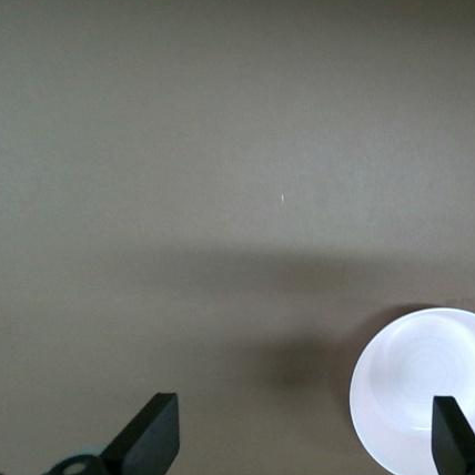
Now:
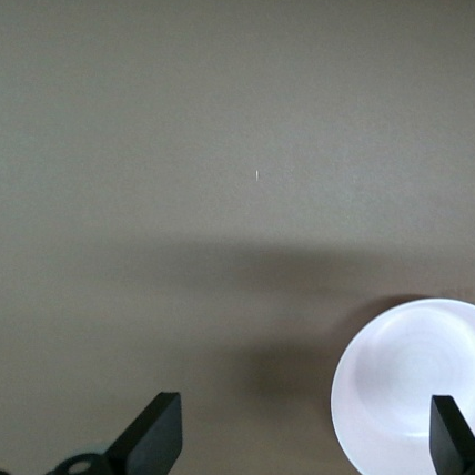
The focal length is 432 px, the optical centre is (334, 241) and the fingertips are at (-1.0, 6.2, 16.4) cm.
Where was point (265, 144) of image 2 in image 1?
[289, 171]
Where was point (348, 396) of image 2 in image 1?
[364, 394]
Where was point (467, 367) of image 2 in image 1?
[470, 369]
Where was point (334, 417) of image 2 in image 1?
[353, 412]
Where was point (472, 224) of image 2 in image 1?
[473, 241]
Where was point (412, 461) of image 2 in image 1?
[423, 452]
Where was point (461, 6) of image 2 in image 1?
[460, 46]
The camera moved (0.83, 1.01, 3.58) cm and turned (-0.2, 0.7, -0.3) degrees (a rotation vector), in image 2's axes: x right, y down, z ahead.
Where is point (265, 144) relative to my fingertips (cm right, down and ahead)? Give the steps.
In image 1: (289, 171)
Lens distortion: small
With the camera's turn undone = (289, 171) rotated by (0.2, -0.7, 0.3) degrees = (284, 169)
Parallax in y = 169 - 144 = 25 px
Pixels from centre = 169 - 241 = -72 px
Depth = (focal length * move down - pixels from centre * move ahead) / parallax = (432 * 1.01 - (-72) * 3.58) / 25 = (436.32 - (-257.76)) / 25 = 694.08 / 25 = 27.8 cm
Right of the camera = (x - centre x) * depth / focal length = (265 - 334) * 27.8 / 432 = -4.4 cm
Down from the camera = (y - centre y) * depth / focal length = (144 - 241) * 27.8 / 432 = -6.2 cm
From the fingertips = (right, down, depth) - fingertips = (-4.4, -6.2, 27.8) - (-1.0, 6.2, 16.4) = (-3.4, -12.4, 11.4) cm
If I closed now, would that point be between the fingertips? no
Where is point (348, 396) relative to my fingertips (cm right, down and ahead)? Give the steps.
In image 1: (364, 394)
Lens distortion: small
With the camera's turn undone = (364, 394) rotated by (0.2, -0.7, 0.3) degrees = (358, 392)
Parallax in x = 358 - 348 = 10 px
Pixels from centre = 358 - 334 = 24 px
Depth = (focal length * move right - pixels from centre * move ahead) / parallax = (432 * 0.83 - 24 * 3.58) / 10 = (358.56 - 85.92) / 10 = 272.64 / 10 = 27.3 cm
Right of the camera = (x - centre x) * depth / focal length = (348 - 334) * 27.3 / 432 = 0.9 cm
Down from the camera = (y - centre y) * depth / focal length = (396 - 241) * 27.3 / 432 = 9.8 cm
From the fingertips = (right, down, depth) - fingertips = (0.9, 9.8, 27.3) - (-1.0, 6.2, 16.4) = (1.9, 3.6, 10.9) cm
If I closed now, would that point be between the fingertips? no
